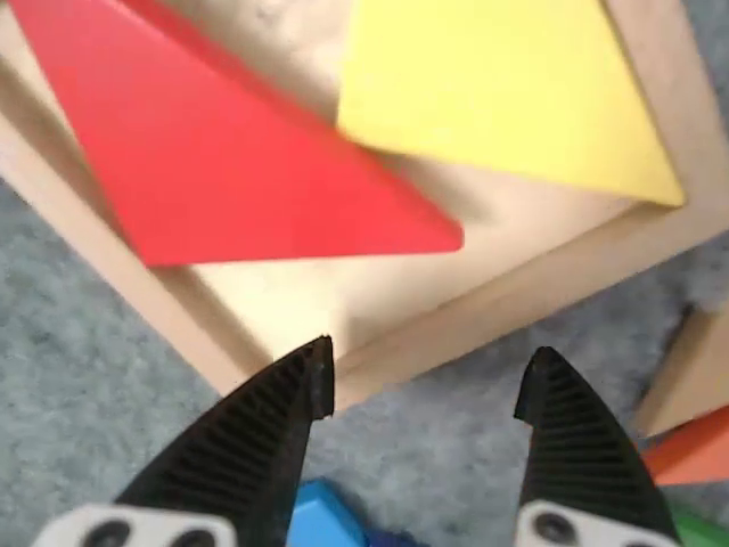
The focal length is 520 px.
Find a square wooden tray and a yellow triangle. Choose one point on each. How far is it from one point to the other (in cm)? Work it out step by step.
Square wooden tray: at (548, 280), depth ≈ 11.3 cm
Yellow triangle: at (501, 91), depth ≈ 9.5 cm
Gap across the image ≈ 3.8 cm
Depth gap = 11.3 - 9.5 = 1.8 cm
Distance = √(gap across the image² + depth gap²) = √(3.8² + 1.8²) = 4.2 cm
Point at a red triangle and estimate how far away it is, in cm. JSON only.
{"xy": [227, 171], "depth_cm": 9.9}
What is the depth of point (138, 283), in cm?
11.9
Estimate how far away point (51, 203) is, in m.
0.11
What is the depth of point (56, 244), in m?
0.12
